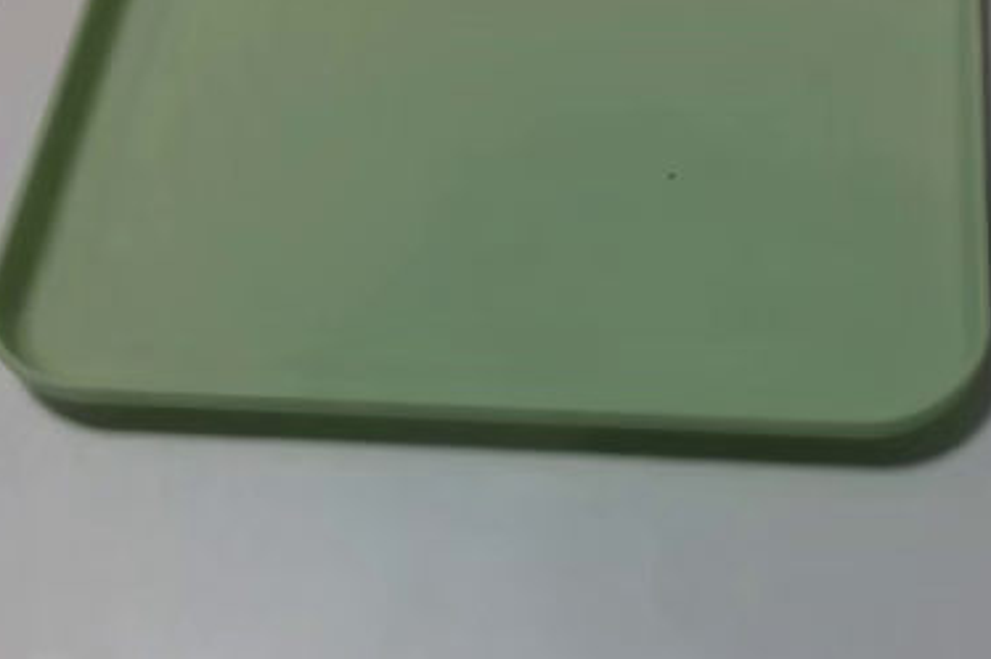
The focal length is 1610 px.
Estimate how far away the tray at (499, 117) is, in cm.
45.5
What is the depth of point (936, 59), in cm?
46.5
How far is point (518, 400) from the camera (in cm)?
41.4
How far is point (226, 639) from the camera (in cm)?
38.6
